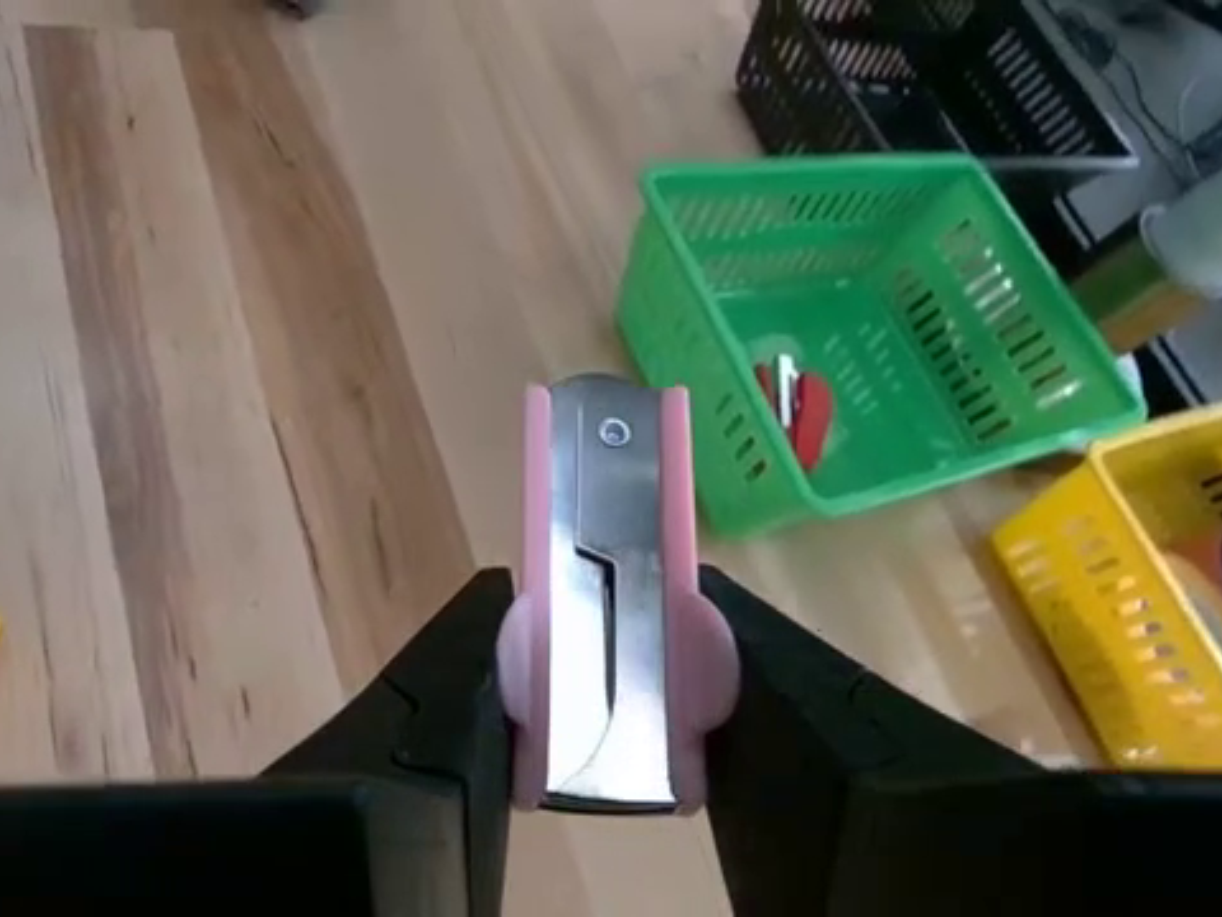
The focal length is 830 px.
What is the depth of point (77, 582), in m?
0.193
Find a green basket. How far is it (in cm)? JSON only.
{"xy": [854, 263], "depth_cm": 31.9}
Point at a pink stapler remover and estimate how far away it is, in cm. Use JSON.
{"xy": [617, 653], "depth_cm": 9.1}
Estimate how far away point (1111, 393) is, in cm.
26.6
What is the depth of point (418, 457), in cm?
23.7
